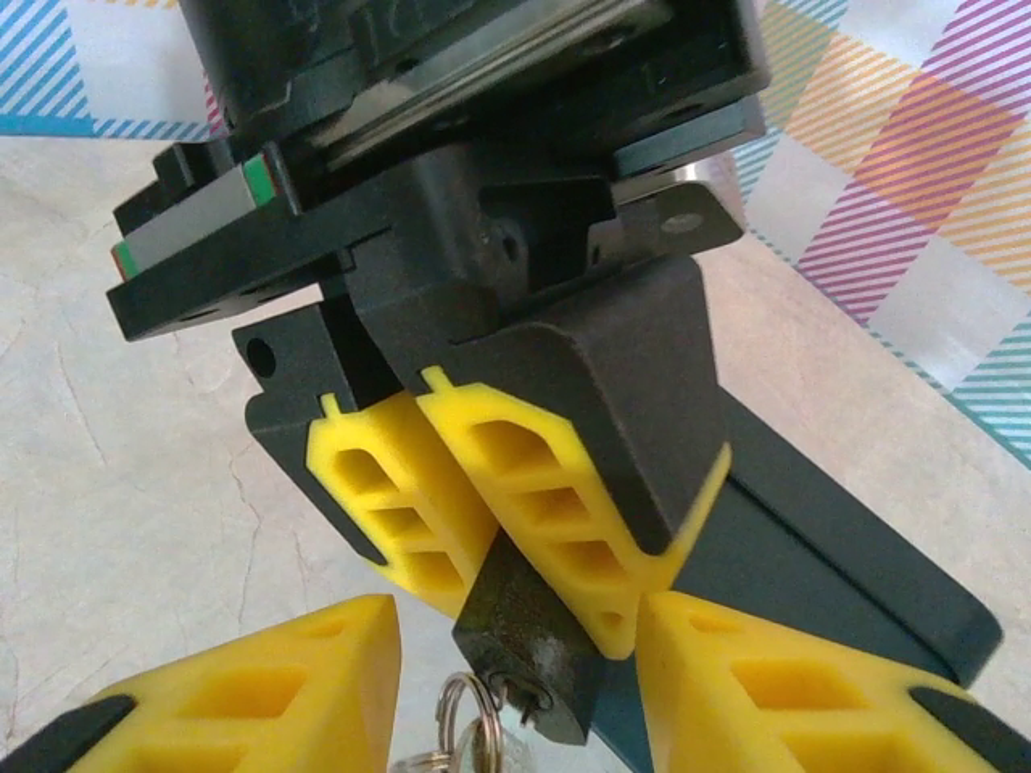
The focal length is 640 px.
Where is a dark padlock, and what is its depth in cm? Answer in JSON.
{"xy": [524, 636], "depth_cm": 9.6}
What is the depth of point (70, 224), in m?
0.390
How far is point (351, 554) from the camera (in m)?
0.269
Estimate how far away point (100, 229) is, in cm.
39.2
